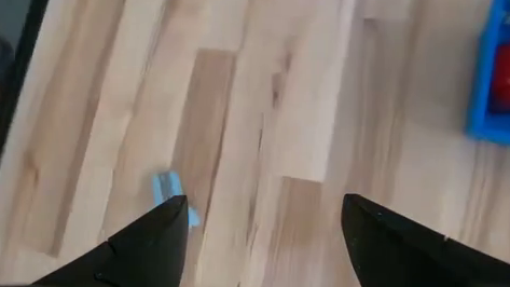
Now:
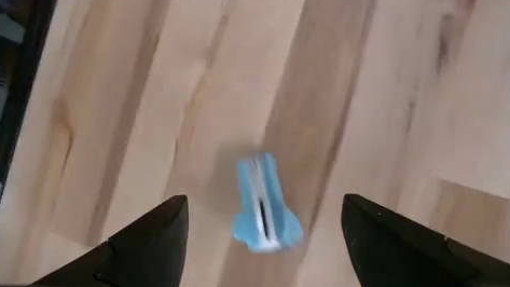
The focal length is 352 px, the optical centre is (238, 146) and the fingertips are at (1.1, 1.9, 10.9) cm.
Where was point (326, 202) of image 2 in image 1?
[213, 200]
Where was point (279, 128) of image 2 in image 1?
[182, 154]
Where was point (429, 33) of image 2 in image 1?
[267, 85]
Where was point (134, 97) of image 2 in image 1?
[83, 144]
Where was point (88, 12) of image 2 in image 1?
[49, 87]
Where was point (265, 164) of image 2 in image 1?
[170, 178]
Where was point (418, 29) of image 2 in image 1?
[260, 83]
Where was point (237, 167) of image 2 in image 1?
[153, 183]
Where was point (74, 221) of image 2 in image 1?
[41, 237]
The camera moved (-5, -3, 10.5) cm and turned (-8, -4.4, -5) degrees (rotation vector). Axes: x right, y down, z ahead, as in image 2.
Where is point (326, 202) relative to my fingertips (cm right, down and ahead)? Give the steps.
Match in image 1: (213, 200)
Lens distortion: small
With the camera's turn undone = (213, 200) rotated by (8, 4.4, 5) degrees = (238, 149)
Disparity in x = 238 - 326 = -88 px
Pixels from centre = 238 - 238 = 0 px
Depth = (focal length * move right - pixels from centre * move ahead) / disparity = (352 * (-5) - 0 * 10.5) / (-88) = (-1760 - 0) / (-88) = -1760 / (-88) = 20.0 cm
Right of the camera = (x - centre x) * depth / focal length = (326 - 238) * 20.0 / 352 = 5.0 cm
Down from the camera = (y - centre y) * depth / focal length = (202 - 146) * 20.0 / 352 = 3.2 cm
Offset = (right, down, depth) - fingertips = (5.0, 3.2, 20.0) - (1.1, 1.9, 10.9) = (3.9, 1.3, 9.1) cm
Would the fingertips close on that exact spot? no
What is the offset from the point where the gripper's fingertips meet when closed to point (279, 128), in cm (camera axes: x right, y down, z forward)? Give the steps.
Match in image 1: (182, 154)
Lens distortion: small
With the camera's turn undone = (182, 154) rotated by (8, 4.4, 5) degrees = (211, 101)
Disparity in x = 211 - 279 = -68 px
Pixels from centre = 211 - 238 = -27 px
Depth = (focal length * move right - pixels from centre * move ahead) / disparity = (352 * (-5) - (-27) * 10.5) / (-68) = (-1760 - (-283.5)) / (-68) = -1476.5 / (-68) = 21.7 cm
Right of the camera = (x - centre x) * depth / focal length = (279 - 238) * 21.7 / 352 = 2.5 cm
Down from the camera = (y - centre y) * depth / focal length = (128 - 146) * 21.7 / 352 = -1.1 cm
Offset = (right, down, depth) - fingertips = (2.5, -1.1, 21.7) - (1.1, 1.9, 10.9) = (1.4, -3.0, 10.8) cm
Would the fingertips close on that exact spot? no
